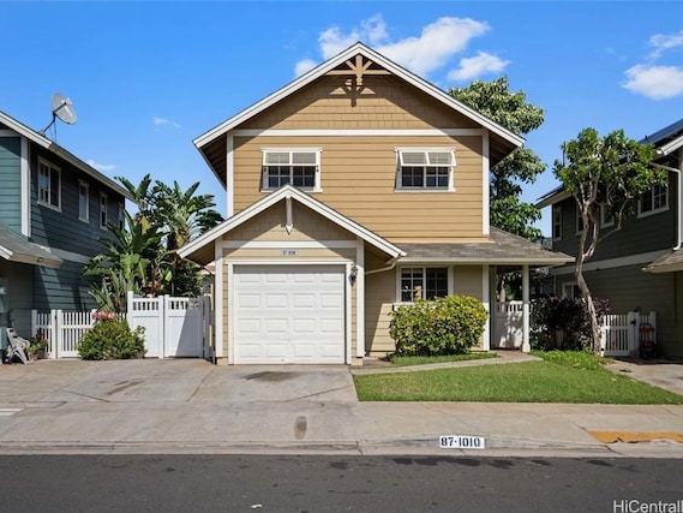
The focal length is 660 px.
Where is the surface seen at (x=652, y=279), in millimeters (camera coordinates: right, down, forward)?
(9144, 670, 19618)

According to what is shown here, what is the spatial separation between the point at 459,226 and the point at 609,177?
3.99m

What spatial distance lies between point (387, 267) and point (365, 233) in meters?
1.81

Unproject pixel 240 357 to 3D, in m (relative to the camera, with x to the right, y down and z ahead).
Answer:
(-2.32, 2.32, 15.16)

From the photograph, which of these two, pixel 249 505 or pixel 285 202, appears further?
pixel 285 202

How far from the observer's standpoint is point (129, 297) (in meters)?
17.0

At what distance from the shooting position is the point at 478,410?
1063 cm

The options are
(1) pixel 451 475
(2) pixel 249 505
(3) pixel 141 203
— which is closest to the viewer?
(2) pixel 249 505

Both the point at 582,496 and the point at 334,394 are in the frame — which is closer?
the point at 582,496

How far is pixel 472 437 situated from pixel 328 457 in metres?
2.01

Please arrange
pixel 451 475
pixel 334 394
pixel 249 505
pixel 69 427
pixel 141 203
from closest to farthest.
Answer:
pixel 249 505
pixel 451 475
pixel 69 427
pixel 334 394
pixel 141 203

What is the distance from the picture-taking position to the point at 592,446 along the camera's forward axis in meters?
8.70

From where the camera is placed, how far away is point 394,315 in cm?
1623

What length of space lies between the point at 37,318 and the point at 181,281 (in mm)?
8295

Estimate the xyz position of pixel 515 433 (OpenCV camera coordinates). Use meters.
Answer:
(2.39, 2.42, 9.12)

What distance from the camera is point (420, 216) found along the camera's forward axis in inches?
715

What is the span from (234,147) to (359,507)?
1340 cm

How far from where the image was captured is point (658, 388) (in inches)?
504

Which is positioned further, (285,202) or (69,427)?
(285,202)

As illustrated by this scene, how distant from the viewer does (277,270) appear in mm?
15332

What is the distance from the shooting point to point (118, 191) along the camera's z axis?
2486 cm

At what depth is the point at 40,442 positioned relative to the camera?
339 inches

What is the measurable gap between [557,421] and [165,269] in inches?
585
